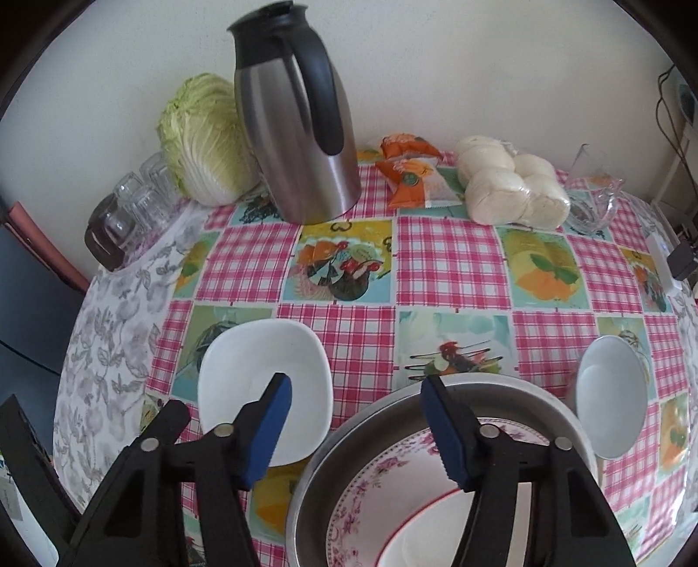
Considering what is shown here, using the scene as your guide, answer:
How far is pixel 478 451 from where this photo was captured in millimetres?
68

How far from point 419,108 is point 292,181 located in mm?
267

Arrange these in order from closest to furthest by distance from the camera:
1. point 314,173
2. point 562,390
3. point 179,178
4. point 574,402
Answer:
1. point 574,402
2. point 562,390
3. point 314,173
4. point 179,178

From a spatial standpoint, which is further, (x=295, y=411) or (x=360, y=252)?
(x=360, y=252)

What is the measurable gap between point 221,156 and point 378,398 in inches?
13.57

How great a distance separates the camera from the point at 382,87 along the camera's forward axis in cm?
31.8

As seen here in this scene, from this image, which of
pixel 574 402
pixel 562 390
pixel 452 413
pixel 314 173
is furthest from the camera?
pixel 314 173

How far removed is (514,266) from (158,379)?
17.47 inches

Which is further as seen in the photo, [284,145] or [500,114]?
[500,114]

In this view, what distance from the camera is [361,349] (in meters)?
0.248

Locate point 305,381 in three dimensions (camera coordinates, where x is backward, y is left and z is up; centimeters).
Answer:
(-23.4, 4.4, -6.7)

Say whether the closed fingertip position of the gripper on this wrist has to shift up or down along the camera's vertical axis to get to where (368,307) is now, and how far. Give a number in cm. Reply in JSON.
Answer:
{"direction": "up", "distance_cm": 3.7}

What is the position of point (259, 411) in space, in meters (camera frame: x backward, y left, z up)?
(-0.090, 0.035, -0.038)

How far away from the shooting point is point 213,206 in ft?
1.199

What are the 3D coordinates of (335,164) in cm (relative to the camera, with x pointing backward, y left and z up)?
(-27.4, 2.1, 16.3)

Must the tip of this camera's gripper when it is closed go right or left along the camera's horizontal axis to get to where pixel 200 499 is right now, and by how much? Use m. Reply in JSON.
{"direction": "left", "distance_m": 0.040}

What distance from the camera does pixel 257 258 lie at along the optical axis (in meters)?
0.312

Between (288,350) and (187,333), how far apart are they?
156 millimetres

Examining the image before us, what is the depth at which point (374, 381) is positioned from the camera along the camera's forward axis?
0.763 feet

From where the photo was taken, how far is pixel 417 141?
33.1 cm

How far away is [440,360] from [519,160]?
28.0cm

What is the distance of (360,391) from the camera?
0.230 m

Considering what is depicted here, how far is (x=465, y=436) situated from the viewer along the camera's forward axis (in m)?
0.074

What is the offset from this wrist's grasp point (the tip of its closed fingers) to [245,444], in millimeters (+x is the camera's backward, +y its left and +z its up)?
(56, 36, -7)

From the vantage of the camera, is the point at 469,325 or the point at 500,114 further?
the point at 500,114

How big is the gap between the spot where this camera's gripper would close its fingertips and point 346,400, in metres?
0.109

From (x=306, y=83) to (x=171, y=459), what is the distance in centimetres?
23.8
